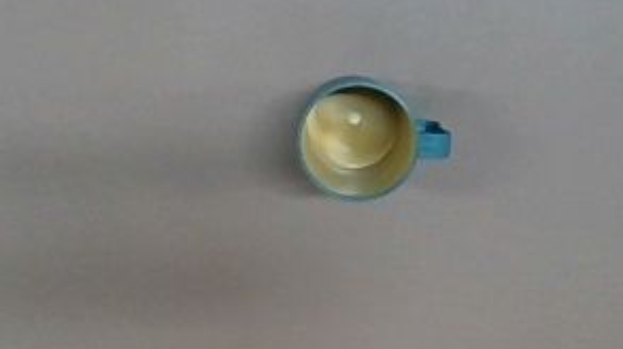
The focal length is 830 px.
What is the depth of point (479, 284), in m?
0.67
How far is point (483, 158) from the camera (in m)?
0.65
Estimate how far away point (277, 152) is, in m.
0.65
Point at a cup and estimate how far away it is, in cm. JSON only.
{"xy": [360, 135], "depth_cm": 64.3}
